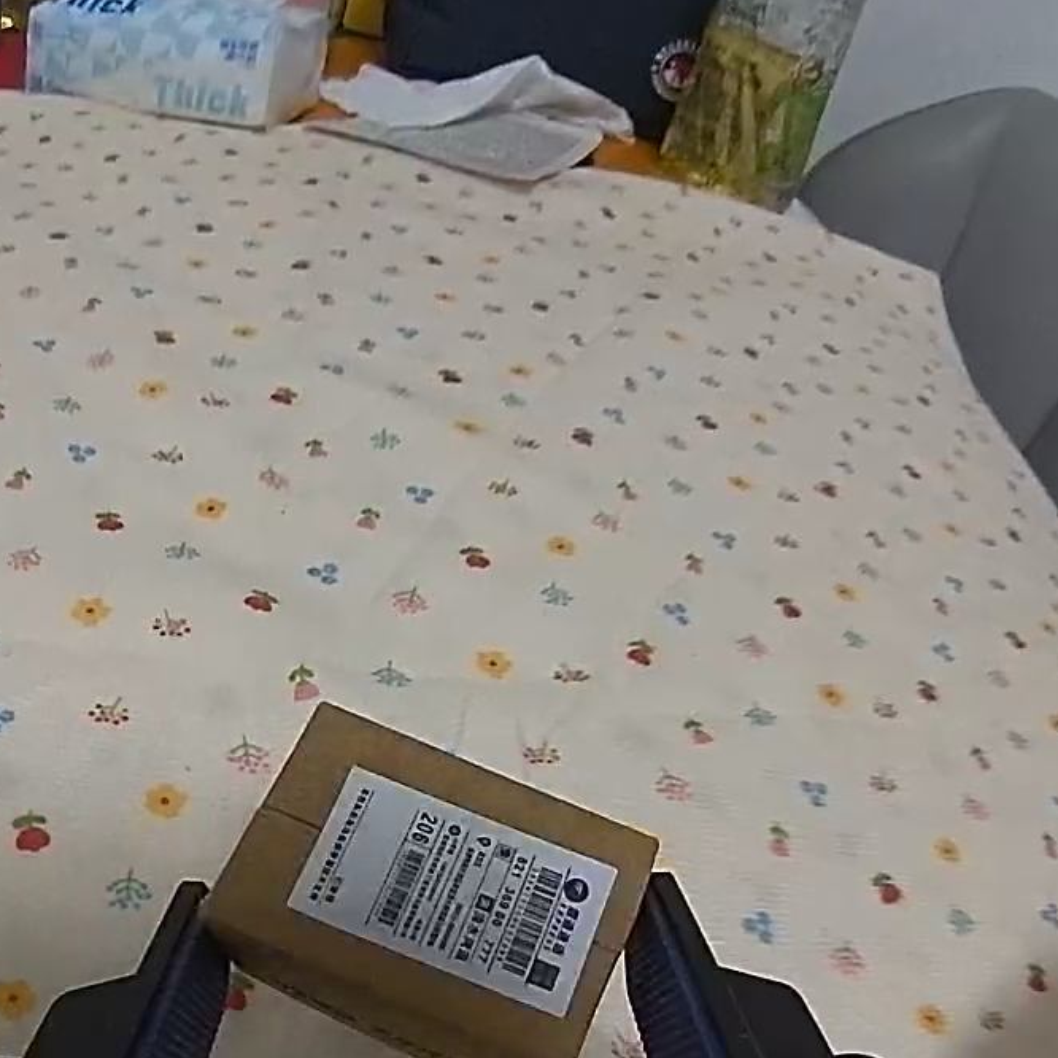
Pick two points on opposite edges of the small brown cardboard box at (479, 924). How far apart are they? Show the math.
Real span: about 4.4 cm
Edges: (248, 826), (606, 978)
Span in pixels = sqrt((606 - 248)^2 + (978 - 826)^2) = 389 px
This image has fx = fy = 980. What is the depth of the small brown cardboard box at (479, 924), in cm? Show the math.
Distance from the camera = focal length * real span / span in pixels = 980 * 4.4 / 389 = 11.1 cm
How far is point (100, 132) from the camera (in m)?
0.39
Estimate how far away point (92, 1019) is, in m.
0.09
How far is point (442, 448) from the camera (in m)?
0.27
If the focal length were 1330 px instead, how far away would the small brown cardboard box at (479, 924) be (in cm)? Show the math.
Distance from the camera = focal length * real span / span in pixels = 1330 * 4.4 / 389 = 15.0 cm
